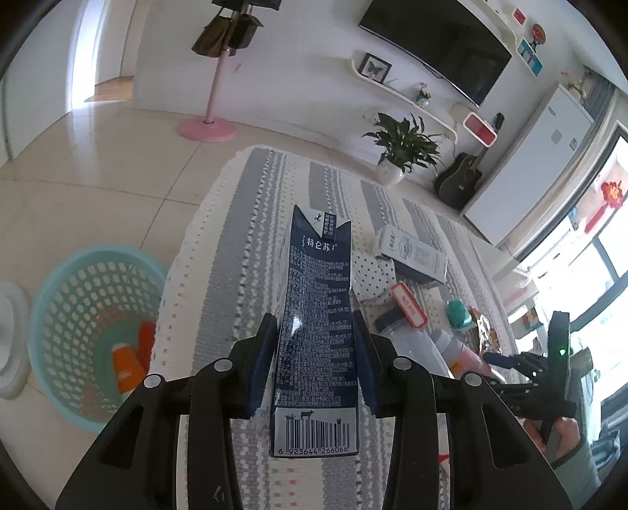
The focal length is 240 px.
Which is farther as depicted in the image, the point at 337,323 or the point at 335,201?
the point at 335,201

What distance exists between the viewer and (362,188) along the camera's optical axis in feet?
1.63

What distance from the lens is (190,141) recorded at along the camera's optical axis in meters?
1.07

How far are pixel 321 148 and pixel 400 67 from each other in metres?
0.83

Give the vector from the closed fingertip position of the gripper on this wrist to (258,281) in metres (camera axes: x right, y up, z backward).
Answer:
(-0.061, 0.010, -0.131)

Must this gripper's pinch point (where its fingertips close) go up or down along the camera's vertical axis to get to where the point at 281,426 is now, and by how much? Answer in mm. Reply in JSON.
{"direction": "down", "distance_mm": 25}

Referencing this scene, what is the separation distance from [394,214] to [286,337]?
0.45 meters

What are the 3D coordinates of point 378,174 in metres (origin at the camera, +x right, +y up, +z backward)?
(0.435, 0.578, -1.543)

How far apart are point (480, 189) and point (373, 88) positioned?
49.96 inches

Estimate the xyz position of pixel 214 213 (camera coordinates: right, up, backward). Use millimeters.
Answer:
(-135, 61, -301)

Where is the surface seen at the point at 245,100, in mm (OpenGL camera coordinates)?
(-448, 1032, -1282)

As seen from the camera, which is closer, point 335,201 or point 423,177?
point 335,201

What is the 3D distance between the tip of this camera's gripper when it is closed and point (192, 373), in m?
0.13

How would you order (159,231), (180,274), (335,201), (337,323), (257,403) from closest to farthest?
(257,403) → (337,323) → (180,274) → (335,201) → (159,231)

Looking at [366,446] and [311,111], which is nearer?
[366,446]

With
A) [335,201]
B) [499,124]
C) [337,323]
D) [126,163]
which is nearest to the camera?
[337,323]

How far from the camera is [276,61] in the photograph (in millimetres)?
1100

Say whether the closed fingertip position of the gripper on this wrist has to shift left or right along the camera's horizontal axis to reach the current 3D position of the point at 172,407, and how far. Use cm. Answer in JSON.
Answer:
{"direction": "left", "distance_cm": 4.5}

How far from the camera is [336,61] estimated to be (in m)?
1.12

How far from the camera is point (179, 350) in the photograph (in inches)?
7.12

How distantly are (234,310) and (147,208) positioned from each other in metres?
0.77

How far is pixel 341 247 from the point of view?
0.388ft

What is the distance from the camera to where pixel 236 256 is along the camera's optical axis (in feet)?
0.88

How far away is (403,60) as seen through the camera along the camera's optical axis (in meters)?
1.10

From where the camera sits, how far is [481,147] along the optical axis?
5.142 ft

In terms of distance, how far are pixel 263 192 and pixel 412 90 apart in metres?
1.59

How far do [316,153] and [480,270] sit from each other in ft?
4.12
